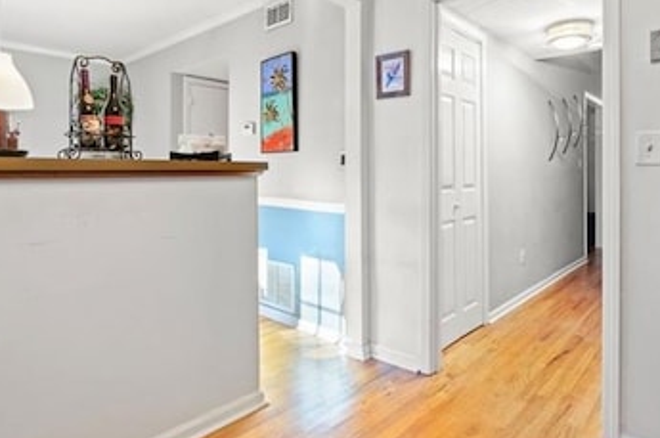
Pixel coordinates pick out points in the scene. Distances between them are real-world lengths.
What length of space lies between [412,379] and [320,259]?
3.14 feet

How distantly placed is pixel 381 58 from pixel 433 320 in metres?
1.45

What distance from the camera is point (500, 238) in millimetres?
3515

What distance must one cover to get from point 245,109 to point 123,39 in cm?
177

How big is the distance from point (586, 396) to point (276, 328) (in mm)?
1840

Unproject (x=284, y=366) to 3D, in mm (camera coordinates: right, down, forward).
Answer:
(-262, 784, 2664)

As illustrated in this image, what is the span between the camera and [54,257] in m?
1.49

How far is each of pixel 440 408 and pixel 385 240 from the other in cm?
86

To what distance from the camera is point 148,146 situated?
479 cm

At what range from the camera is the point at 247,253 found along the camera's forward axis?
2100mm

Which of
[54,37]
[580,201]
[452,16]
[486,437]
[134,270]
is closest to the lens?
[134,270]

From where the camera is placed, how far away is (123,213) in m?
1.65

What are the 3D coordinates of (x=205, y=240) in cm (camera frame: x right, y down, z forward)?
(-52, 7, 192)

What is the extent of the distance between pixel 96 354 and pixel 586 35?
3471mm

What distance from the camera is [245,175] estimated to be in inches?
80.3

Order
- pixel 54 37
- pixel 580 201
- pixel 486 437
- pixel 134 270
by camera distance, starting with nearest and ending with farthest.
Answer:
pixel 134 270 < pixel 486 437 < pixel 54 37 < pixel 580 201

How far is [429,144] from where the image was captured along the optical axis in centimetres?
239

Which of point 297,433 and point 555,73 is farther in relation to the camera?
point 555,73

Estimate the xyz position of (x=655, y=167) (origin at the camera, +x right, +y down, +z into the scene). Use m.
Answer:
(1.17, -0.20, 1.71)

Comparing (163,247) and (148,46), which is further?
(148,46)

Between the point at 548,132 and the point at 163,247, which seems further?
the point at 548,132

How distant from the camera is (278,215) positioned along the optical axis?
11.1 feet

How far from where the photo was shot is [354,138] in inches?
103
